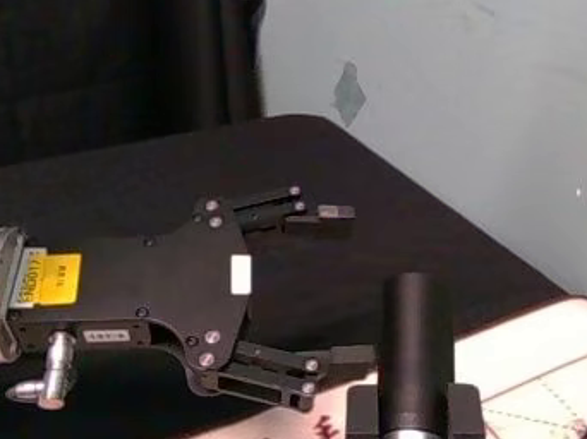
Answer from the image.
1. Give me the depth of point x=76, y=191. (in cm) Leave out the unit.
66.3
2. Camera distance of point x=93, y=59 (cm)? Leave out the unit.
87.5
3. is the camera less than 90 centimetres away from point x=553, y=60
Yes
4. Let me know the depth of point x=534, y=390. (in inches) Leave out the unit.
15.8
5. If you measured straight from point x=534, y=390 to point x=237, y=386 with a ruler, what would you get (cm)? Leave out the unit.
20.9
